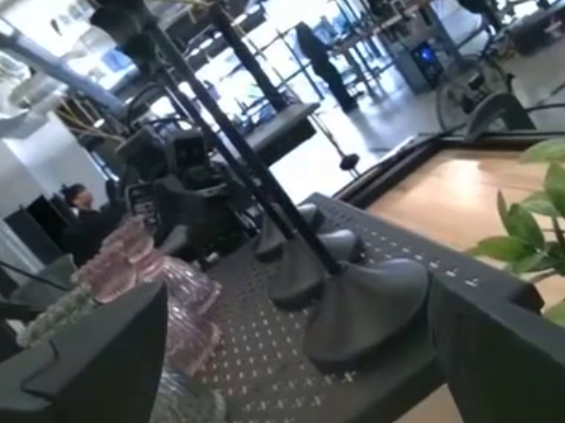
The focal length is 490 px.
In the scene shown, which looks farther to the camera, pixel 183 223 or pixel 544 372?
pixel 183 223

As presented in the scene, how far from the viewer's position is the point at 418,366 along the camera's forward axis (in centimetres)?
18.7

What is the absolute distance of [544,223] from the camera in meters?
0.258

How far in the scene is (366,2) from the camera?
4.929 meters

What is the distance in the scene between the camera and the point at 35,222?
179.29 inches

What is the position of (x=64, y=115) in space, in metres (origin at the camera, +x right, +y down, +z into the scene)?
(-2.149, -0.947, 4.666)

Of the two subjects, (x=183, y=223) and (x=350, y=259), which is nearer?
(x=350, y=259)

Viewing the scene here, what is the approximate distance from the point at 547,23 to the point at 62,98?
4.387 m

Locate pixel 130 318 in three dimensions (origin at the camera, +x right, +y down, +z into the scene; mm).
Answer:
(-25, 18, 79)

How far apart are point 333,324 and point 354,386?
0.092 feet

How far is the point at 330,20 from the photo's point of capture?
198.28 inches

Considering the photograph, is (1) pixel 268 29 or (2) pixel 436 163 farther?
(1) pixel 268 29

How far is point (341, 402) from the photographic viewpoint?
0.195m

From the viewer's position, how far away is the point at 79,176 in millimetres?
4729

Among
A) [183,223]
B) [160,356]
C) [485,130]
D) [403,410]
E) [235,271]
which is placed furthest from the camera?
[485,130]

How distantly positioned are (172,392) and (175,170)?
1.370ft

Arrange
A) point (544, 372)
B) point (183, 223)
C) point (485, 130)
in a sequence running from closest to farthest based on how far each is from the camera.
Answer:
point (544, 372) < point (183, 223) < point (485, 130)

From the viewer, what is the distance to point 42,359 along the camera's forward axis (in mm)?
64

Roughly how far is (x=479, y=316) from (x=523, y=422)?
0.059ft

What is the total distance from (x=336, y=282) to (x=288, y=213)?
3.8 cm

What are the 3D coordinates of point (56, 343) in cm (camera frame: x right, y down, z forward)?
(-3.3, 1.9, 6.9)

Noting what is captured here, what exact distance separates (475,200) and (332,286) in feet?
1.388

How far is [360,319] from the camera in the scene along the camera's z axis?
8.20 inches
